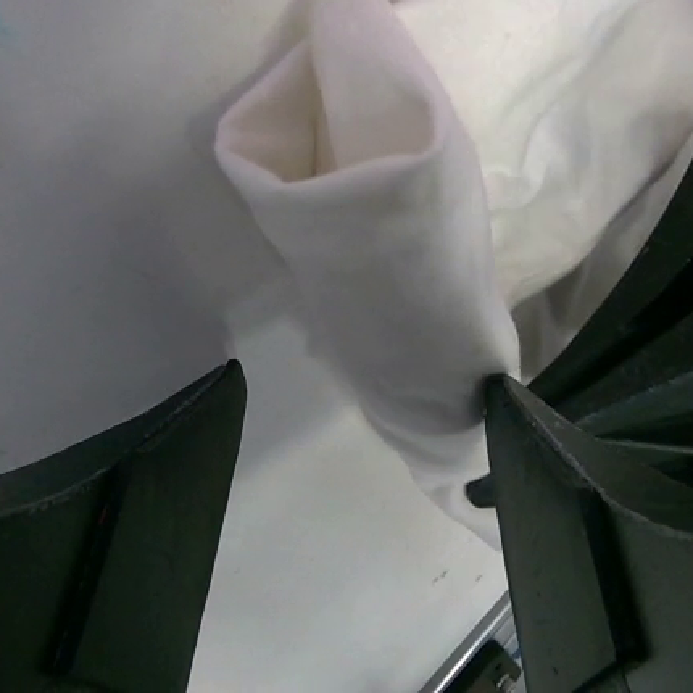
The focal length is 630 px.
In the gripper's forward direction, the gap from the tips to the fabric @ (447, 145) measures 0.4 in.
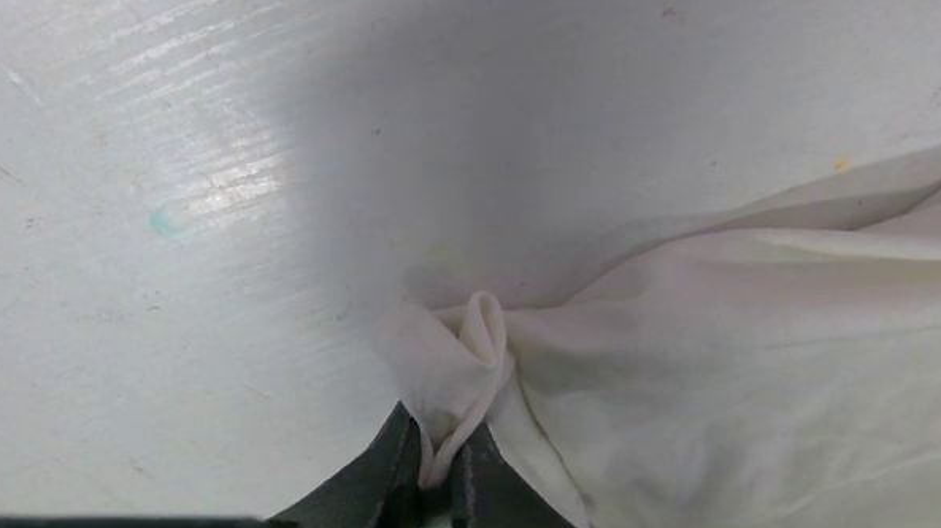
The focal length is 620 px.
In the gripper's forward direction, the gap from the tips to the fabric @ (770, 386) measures 0.8 in.
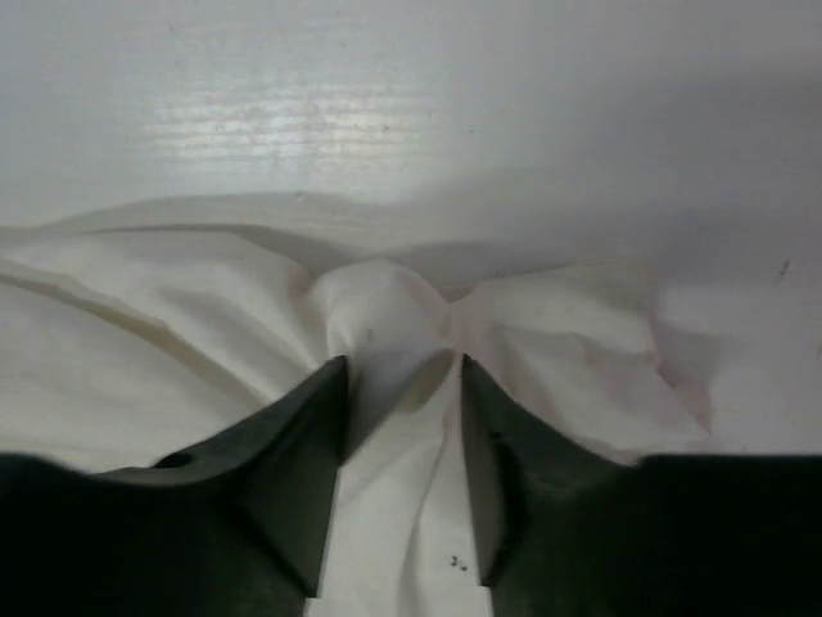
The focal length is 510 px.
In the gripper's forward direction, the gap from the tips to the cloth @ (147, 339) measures 1.5 in.
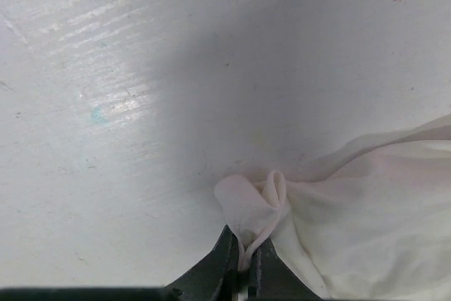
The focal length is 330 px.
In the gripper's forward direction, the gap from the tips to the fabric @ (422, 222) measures 0.7 in.
